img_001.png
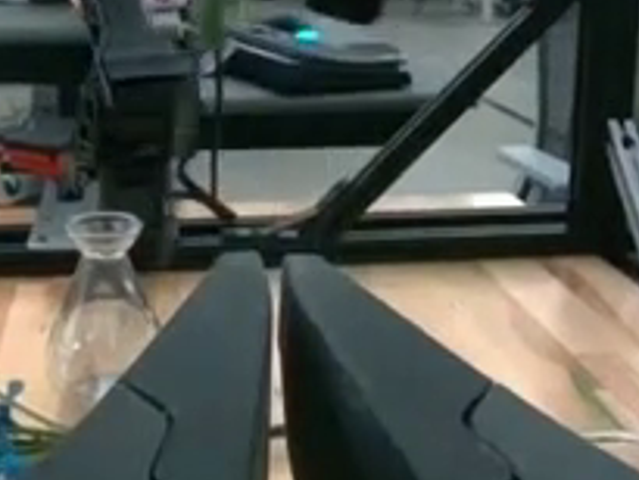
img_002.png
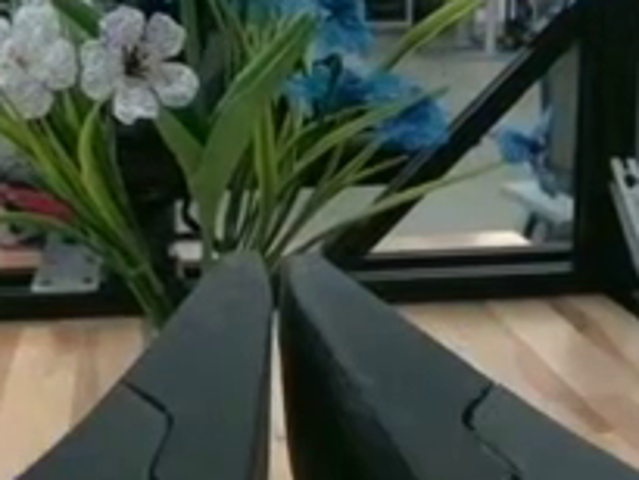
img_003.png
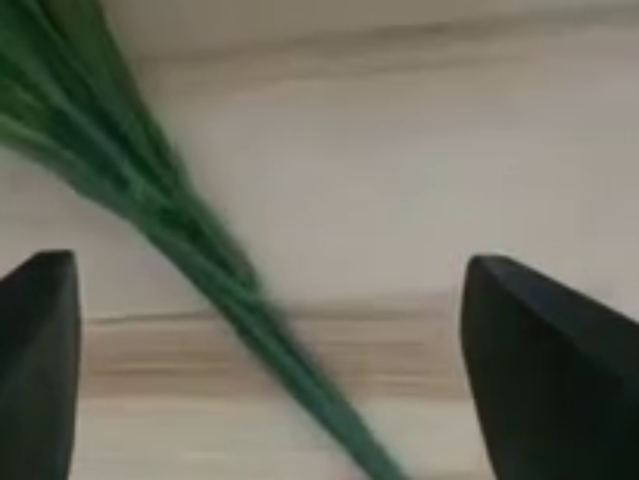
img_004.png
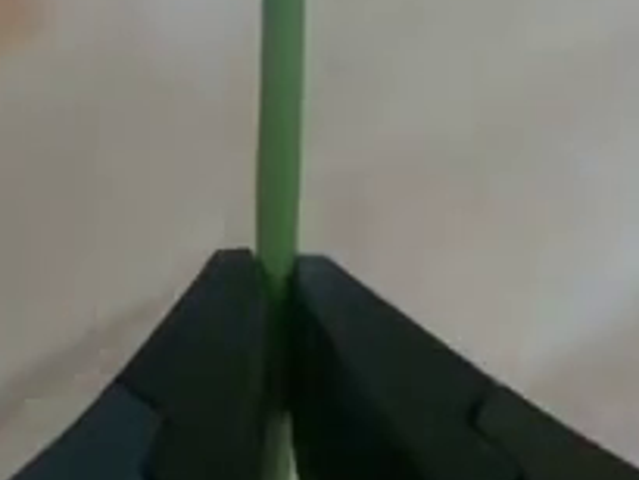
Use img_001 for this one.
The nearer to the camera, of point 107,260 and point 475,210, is point 107,260.
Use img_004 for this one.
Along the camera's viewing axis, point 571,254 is 0.18 meters out.
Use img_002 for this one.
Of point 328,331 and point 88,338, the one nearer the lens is point 328,331.
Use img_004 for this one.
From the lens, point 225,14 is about 0.15 meters away.
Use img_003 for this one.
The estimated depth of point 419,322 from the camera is 0.24 meters.
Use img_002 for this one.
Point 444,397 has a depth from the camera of 0.08 meters.
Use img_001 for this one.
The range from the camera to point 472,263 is 0.79 meters.
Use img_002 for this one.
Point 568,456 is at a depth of 0.07 meters.
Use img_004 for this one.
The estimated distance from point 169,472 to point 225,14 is 0.10 meters.
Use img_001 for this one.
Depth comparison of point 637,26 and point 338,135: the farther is point 338,135.
